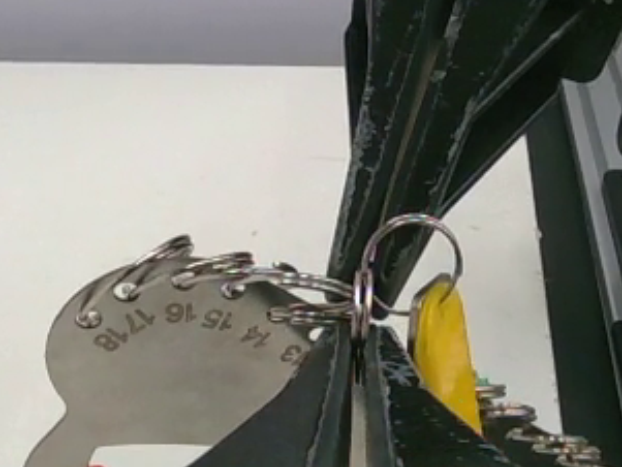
Input: Tell me the distance between pixel [422, 370] and the silvery numbered tag @ [160, 356].
Output: 4.6 cm
Input: Compared to pixel [395, 379], how much farther from the lens is the silvery numbered tag @ [160, 356]?
Output: 2.9 cm
Input: From this vantage point, how far off is pixel [114, 100]?
Output: 66.0 cm
Input: From this vantage point, how far off is pixel [455, 11]?
Output: 13.8 cm
Input: How far is it from pixel [230, 387] over to pixel [455, 11]?
Output: 7.7 cm
Input: the depth at pixel [362, 120]?
Output: 14.4 cm
Input: What distance is pixel [230, 387] from the camera at?
Output: 14.6 cm
Input: Is the gap between the camera and pixel [145, 352] smaller than 7 cm?
Output: no
